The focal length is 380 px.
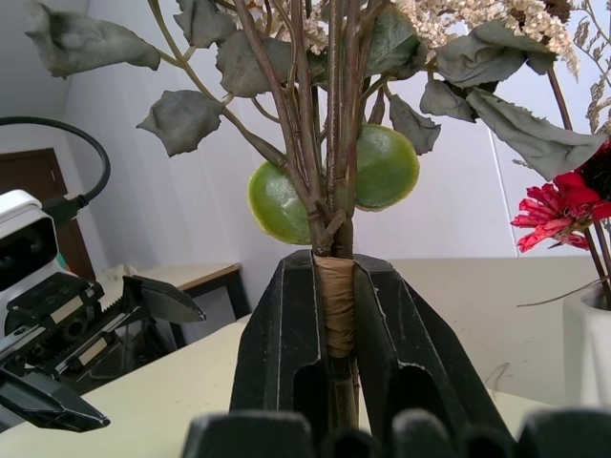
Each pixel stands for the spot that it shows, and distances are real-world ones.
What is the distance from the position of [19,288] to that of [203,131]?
15.4 cm

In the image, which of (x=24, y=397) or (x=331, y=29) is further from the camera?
(x=24, y=397)

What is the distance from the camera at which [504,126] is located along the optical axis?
4.20 inches

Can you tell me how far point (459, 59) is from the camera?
108mm

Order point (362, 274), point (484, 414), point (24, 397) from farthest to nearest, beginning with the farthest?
point (24, 397)
point (362, 274)
point (484, 414)

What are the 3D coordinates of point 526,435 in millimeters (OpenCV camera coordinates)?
(27, 25, 45)

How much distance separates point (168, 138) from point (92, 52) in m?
0.032

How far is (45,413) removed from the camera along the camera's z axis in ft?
0.539

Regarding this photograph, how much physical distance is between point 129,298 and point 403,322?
8.54 inches

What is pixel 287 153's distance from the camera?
0.328 ft

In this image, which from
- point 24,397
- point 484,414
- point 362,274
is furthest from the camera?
point 24,397

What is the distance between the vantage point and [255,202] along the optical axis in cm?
10.7

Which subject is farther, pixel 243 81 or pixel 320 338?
pixel 243 81

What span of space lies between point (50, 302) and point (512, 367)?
419 millimetres

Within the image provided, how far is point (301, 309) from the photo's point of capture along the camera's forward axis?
2.68 inches

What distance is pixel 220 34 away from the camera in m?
0.111

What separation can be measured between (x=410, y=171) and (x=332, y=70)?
0.033 m

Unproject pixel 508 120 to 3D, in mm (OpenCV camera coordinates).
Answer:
(59, -31, 106)

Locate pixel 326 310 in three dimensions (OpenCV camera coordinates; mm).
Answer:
(6, 18, 85)

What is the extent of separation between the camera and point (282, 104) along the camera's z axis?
0.099 metres

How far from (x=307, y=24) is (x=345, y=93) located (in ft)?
0.071

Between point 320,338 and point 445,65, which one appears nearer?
point 320,338

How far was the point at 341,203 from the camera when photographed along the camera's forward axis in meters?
0.095
